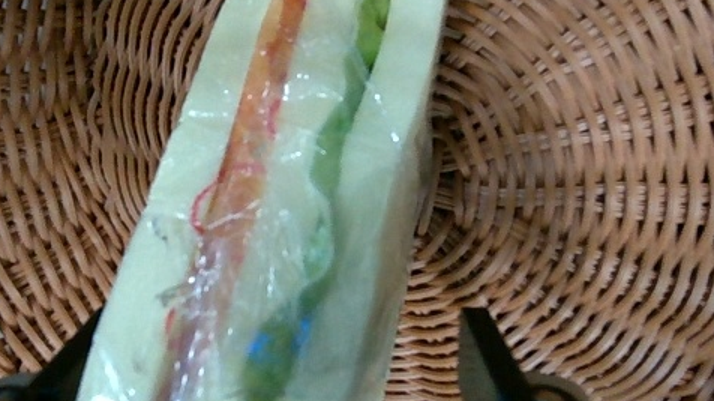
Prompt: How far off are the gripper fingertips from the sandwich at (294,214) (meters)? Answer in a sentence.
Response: The distance from the fingertips to the sandwich at (294,214) is 0.071 meters.

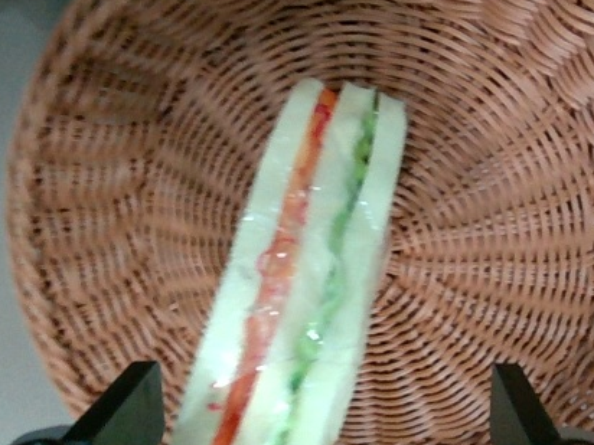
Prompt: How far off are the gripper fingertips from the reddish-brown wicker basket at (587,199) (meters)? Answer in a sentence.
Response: The distance from the fingertips to the reddish-brown wicker basket at (587,199) is 0.132 meters.

